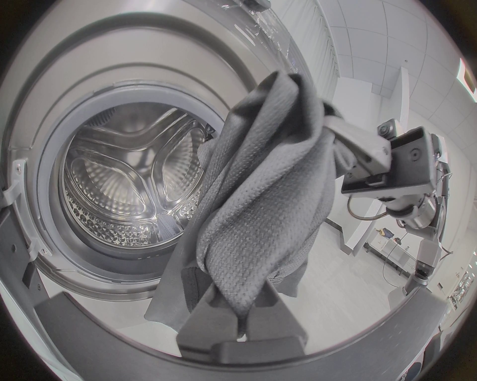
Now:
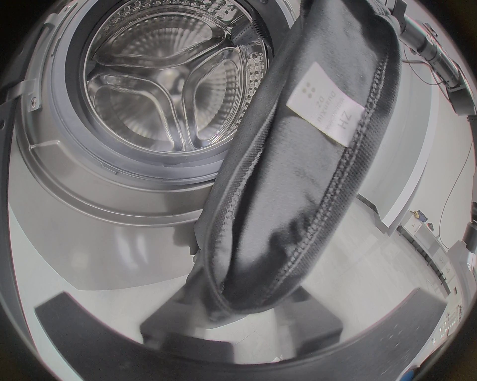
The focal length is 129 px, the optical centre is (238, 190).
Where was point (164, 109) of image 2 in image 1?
[135, 181]
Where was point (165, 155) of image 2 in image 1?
[143, 250]
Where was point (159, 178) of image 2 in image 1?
[144, 279]
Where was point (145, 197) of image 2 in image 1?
[137, 287]
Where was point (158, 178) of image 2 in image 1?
[144, 279]
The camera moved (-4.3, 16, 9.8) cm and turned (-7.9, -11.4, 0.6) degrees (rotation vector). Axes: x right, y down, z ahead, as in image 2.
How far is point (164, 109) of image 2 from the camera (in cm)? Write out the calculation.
Match in image 1: (135, 181)
Lens distortion: too large to triangulate
Depth: about 30.9 cm
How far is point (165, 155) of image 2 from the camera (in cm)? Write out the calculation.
Match in image 1: (143, 250)
Lens distortion: too large to triangulate
Depth: about 18.8 cm
